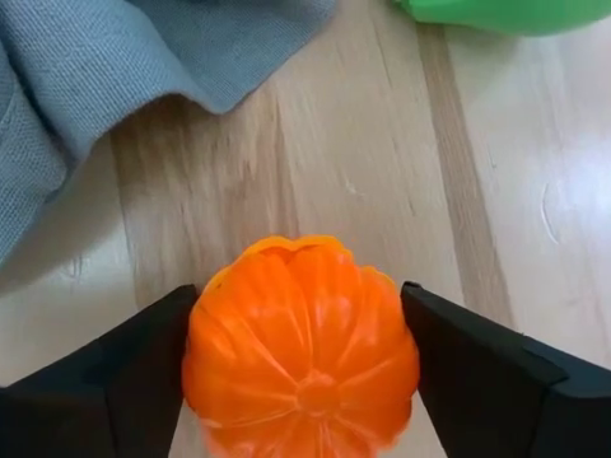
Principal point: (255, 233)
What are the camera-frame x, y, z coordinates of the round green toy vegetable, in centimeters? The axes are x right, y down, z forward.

6.5, -5.1, 9.8

